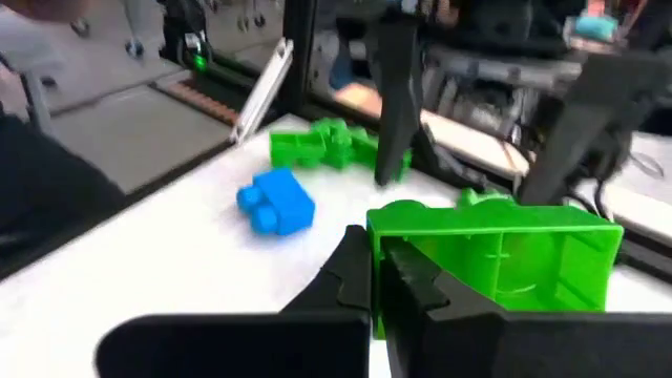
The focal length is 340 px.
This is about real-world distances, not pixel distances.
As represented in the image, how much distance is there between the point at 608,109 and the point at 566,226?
0.249 feet

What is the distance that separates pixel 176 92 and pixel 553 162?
2.232 m

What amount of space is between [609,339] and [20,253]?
367mm

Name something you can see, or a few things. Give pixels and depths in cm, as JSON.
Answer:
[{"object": "green block", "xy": [494, 261], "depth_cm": 9.9}]

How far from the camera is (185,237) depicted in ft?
1.034

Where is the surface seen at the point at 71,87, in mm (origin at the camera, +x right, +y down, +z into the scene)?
(-1445, -555, 1838)

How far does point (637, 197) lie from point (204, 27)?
72.1cm

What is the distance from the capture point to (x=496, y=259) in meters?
0.099

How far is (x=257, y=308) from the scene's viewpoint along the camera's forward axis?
0.273 meters

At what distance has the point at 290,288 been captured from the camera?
11.47 inches

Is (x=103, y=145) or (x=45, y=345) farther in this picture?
(x=103, y=145)

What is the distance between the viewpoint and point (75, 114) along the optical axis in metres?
1.681

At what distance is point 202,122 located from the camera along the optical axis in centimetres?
182.0

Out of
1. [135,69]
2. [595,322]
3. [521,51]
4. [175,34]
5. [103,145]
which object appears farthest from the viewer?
[135,69]

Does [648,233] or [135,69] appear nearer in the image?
[648,233]

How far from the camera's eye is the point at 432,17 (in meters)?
0.177

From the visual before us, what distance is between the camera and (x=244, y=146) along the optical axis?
0.442 meters

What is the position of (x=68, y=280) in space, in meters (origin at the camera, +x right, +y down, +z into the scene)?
(-0.211, 0.073, 0.266)
